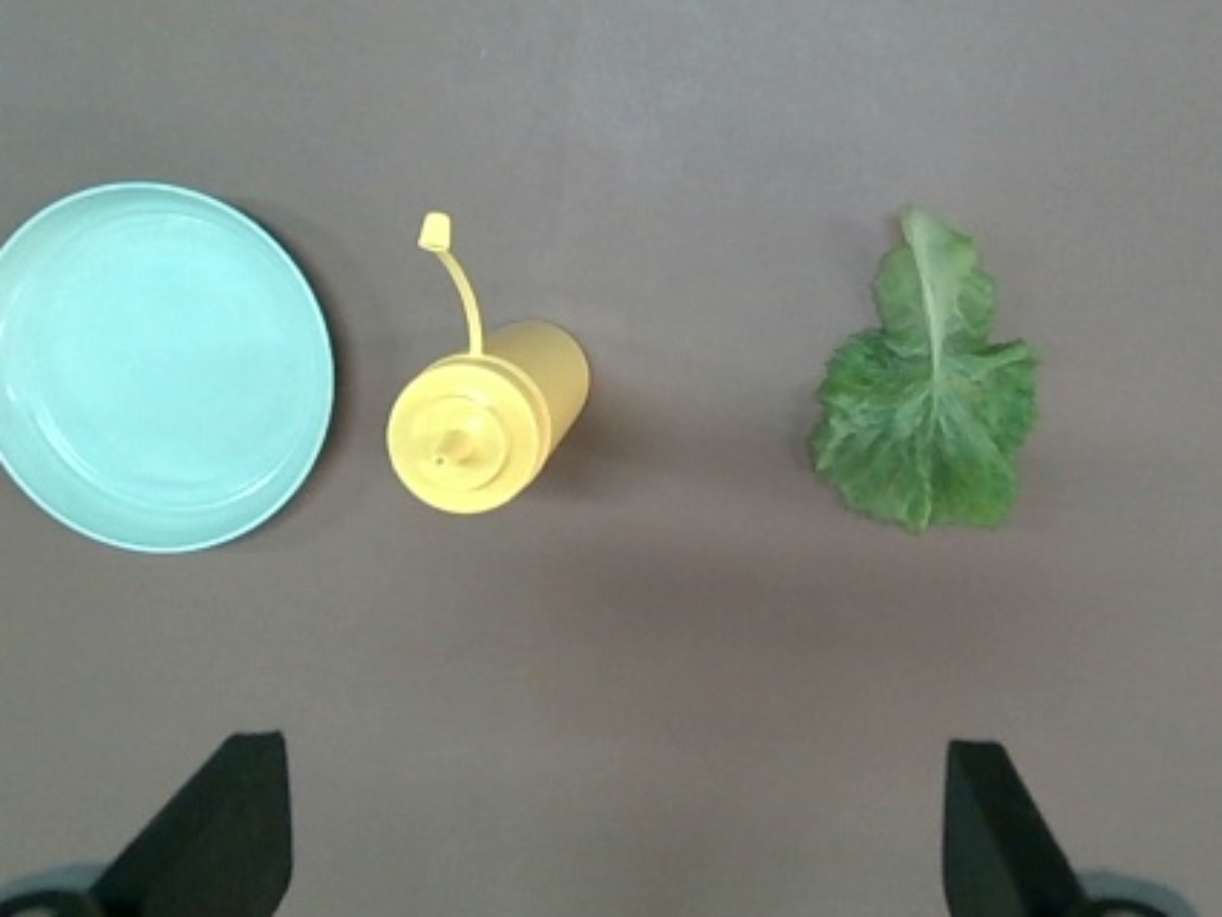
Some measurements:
In real life, the one that is shorter in length out of the lettuce and the plate @ (154, 370) is the lettuce.
The position of the lettuce @ (929, 402), relative to the plate @ (154, 370) in the camera's left/right, up/down and forward/back directions, is 418 mm right, 16 mm down and 22 mm back.
Since the yellow bottle won't move, the lettuce must go to the left in the image to meet it.
